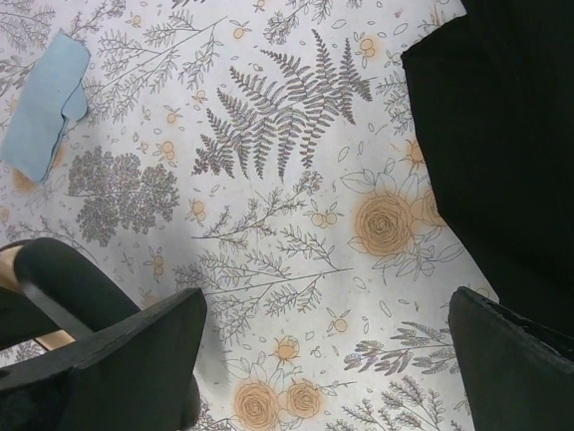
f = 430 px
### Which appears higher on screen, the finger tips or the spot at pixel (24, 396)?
The finger tips.

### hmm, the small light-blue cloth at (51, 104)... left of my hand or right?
Left.

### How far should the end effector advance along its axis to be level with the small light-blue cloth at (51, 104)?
11.1 inches.

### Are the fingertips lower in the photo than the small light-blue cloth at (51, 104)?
Yes.

